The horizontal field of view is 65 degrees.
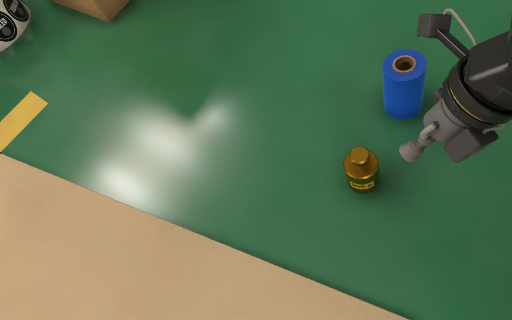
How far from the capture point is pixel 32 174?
0.828 metres

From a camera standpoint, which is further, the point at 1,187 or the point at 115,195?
the point at 1,187

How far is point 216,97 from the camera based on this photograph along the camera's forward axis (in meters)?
0.788

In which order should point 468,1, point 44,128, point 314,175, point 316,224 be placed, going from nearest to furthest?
1. point 316,224
2. point 314,175
3. point 468,1
4. point 44,128

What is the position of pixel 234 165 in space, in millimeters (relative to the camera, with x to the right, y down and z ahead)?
(-37, 10, 699)

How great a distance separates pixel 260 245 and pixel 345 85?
1.047ft

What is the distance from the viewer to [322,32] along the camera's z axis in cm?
79.0

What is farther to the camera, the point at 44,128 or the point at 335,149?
the point at 44,128

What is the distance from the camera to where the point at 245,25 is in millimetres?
865

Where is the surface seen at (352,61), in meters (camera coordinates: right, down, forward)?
(0.176, -0.180, 0.733)

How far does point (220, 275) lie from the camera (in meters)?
0.604

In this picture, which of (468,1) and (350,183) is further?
(468,1)

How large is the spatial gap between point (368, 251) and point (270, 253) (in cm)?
14.2

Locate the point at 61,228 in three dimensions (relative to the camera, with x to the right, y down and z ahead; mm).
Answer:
(-357, 126, 737)

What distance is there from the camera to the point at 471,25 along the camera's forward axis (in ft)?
2.282

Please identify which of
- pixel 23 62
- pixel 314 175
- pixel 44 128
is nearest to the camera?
pixel 314 175

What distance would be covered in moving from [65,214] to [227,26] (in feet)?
1.670

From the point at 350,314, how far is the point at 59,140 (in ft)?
2.248

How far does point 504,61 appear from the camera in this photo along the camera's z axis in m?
0.314

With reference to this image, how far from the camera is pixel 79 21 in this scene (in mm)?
1064

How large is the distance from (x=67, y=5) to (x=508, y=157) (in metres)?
1.105

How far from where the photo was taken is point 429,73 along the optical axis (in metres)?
0.673

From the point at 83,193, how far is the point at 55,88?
33.7 cm
